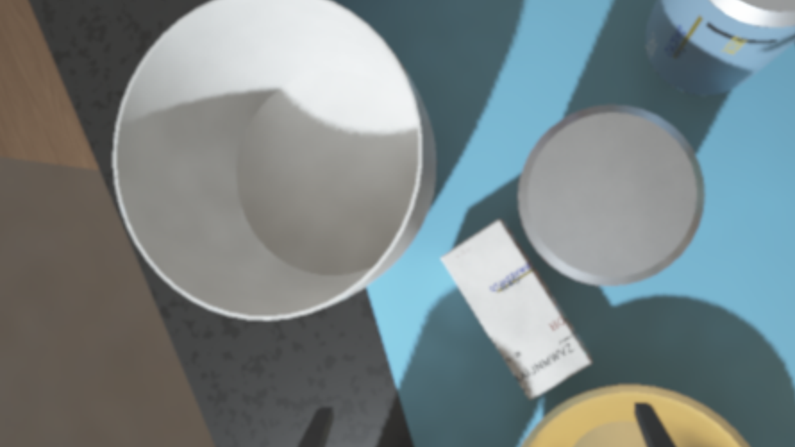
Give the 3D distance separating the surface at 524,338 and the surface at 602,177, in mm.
120mm.

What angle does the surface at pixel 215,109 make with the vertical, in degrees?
11°.

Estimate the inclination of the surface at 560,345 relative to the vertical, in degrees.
90°.

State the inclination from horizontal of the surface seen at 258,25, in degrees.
85°.

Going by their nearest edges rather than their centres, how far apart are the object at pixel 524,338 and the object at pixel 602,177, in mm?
11mm.

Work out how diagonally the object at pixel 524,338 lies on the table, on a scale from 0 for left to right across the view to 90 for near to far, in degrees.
57°.

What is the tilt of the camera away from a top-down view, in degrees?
15°.

